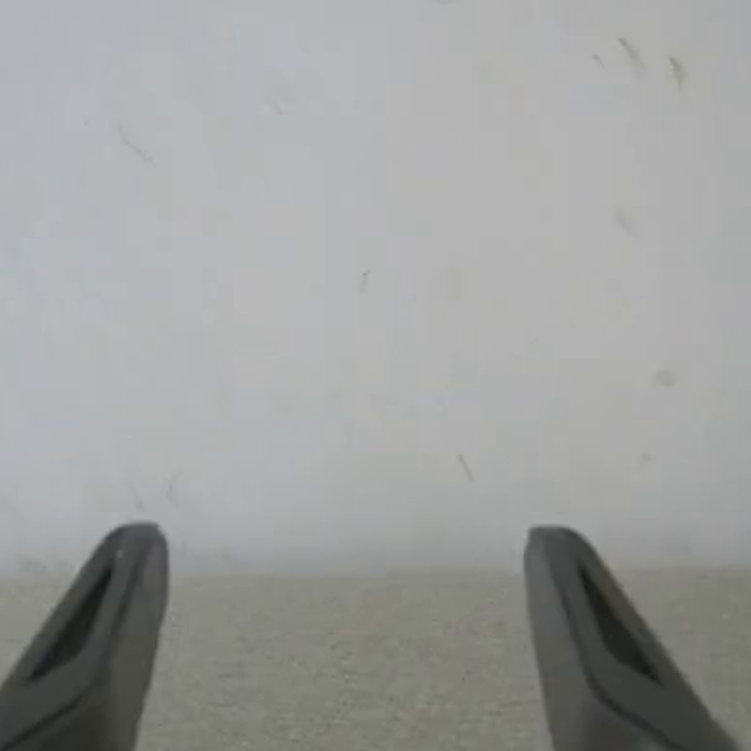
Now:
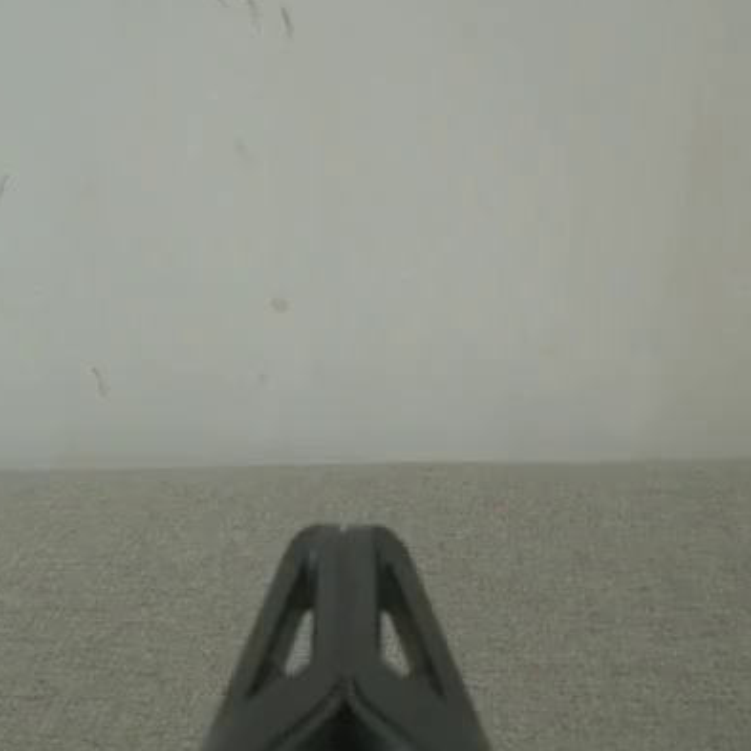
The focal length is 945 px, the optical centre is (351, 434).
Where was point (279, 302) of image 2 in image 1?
[625, 354]
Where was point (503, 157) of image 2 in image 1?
out of view
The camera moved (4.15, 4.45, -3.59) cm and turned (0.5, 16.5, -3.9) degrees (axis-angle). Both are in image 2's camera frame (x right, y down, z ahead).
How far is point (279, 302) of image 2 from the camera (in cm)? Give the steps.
In image 1: (625, 354)
Lens distortion: small
Without the rotation = (625, 354) rotated by (-0.5, -16.5, 3.9) degrees = (350, 374)
Parallax in y = 374 − 302 = 72 px
Pixels from centre = 374 − 434 = -60 px
Depth = (focal length × move down − pixels from centre × move ahead) ÷ parallax = (945 × 4.45 − (-60) × (-3.59)) ÷ 72 = (4205.25 − 215.4) ÷ 72 = 3989.85 ÷ 72 = 55.4 cm
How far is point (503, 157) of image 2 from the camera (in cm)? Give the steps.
In image 1: out of view, so can't triangulate
Depth by eye ≈ 49.4 cm
